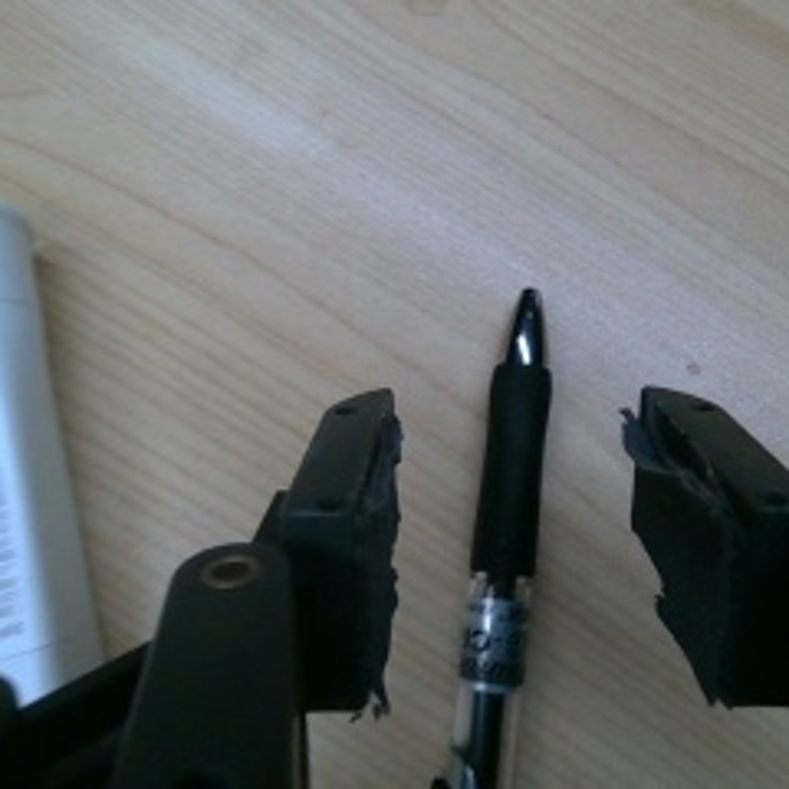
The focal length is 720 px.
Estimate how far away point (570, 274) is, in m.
0.148
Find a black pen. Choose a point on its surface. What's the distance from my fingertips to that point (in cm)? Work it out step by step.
Where the fingertips would meet: at (512, 435), depth ≈ 11.2 cm
Black pen: at (507, 504), depth ≈ 12.8 cm
Forward = object depth - fingertip depth = 12.8 - 11.2 = 1.6 cm
Right of the fingertips ≈ 0.1 cm
Down from the fingertips ≈ 1.3 cm
Distance = √(forward² + right² + down²) = √(1.6² + 0.1² + 1.3²) = 2.1 cm
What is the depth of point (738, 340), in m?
0.147
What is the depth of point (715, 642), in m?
0.075
